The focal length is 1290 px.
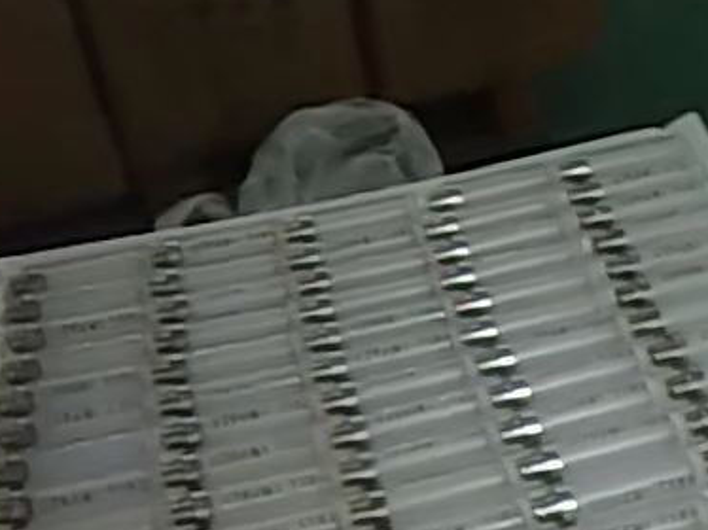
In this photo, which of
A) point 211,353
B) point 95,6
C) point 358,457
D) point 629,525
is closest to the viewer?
point 629,525

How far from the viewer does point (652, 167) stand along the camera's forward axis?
81.8 centimetres

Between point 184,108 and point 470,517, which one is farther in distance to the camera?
point 184,108

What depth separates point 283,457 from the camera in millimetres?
669

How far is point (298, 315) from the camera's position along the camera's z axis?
2.518 ft

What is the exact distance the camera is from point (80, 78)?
5.678 feet

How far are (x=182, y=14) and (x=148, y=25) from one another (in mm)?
45

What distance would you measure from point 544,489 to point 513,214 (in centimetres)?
23.1

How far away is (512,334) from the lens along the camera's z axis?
71.9 cm

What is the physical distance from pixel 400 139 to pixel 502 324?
573mm

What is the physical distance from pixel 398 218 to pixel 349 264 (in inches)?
1.92

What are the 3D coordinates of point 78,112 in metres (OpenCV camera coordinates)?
(-0.353, -0.195, 1.746)

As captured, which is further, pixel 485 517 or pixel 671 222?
pixel 671 222

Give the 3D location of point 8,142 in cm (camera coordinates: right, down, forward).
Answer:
(-43.6, -15.3, 172.6)

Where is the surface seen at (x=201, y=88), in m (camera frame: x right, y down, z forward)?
(-0.199, -0.234, 1.776)

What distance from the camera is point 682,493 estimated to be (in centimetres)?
60.1

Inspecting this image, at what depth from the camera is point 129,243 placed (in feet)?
2.743

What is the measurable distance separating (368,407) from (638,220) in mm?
217

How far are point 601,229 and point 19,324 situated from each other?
352mm

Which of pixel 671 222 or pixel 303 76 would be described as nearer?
pixel 671 222

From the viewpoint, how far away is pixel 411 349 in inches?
28.36

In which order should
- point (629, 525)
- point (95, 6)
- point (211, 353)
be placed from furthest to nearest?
point (95, 6)
point (211, 353)
point (629, 525)

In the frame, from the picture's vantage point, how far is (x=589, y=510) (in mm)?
608
